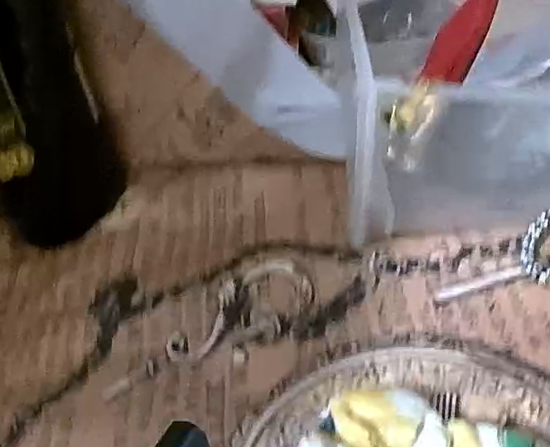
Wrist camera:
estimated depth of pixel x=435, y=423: 13.1cm
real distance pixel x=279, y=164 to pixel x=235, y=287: 8.2cm
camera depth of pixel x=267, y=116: 30.4cm
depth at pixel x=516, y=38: 32.1cm
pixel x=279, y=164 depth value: 26.6cm
